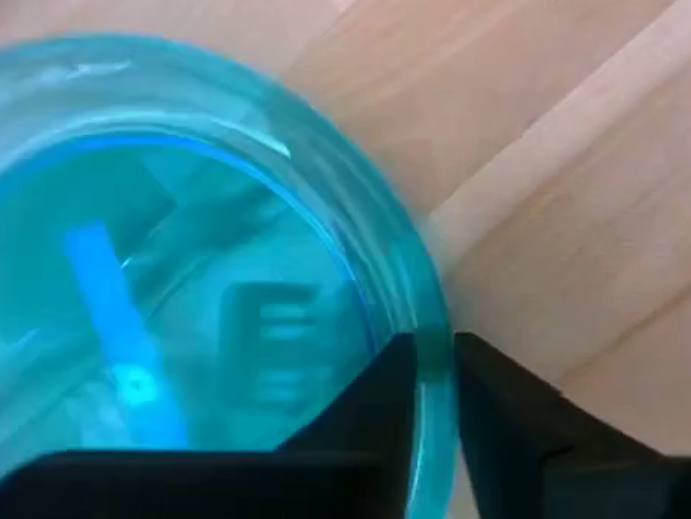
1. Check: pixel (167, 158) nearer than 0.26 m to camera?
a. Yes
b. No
a.
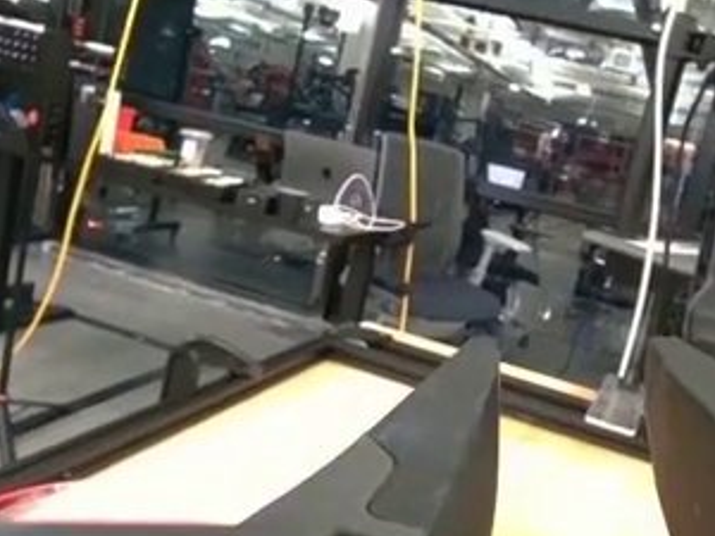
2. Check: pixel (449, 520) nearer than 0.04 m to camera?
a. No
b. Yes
a.
